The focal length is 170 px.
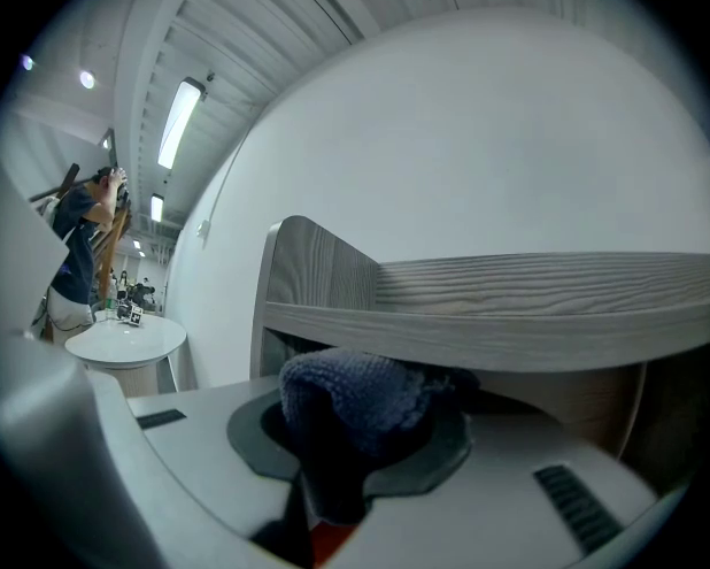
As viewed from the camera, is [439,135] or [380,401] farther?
[439,135]

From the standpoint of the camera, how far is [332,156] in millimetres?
304

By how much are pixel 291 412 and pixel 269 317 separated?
0.140 feet

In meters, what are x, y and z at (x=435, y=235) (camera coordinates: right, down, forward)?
(0.090, -0.055, 0.178)

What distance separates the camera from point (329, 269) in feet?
0.39

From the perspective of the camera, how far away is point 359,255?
15.5 centimetres

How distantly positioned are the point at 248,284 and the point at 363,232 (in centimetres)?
31.8

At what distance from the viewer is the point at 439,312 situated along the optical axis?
0.15 meters

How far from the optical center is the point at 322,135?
0.35m

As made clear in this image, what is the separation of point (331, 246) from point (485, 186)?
7.36 inches

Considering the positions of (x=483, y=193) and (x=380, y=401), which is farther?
(x=483, y=193)

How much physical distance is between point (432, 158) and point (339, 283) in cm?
21.7

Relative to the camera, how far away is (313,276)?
0.11 meters

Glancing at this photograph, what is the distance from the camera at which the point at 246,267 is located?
16.04 inches

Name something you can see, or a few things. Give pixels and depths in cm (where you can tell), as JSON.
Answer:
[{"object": "dark blue cloth", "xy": [360, 400], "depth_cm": 6.0}, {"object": "person", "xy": [90, 240]}, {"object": "top board", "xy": [509, 301], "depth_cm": 11.7}]

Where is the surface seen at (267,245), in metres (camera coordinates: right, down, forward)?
(-0.047, -0.021, 0.087)

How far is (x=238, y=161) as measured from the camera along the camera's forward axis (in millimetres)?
798

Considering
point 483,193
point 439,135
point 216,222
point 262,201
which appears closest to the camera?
point 483,193
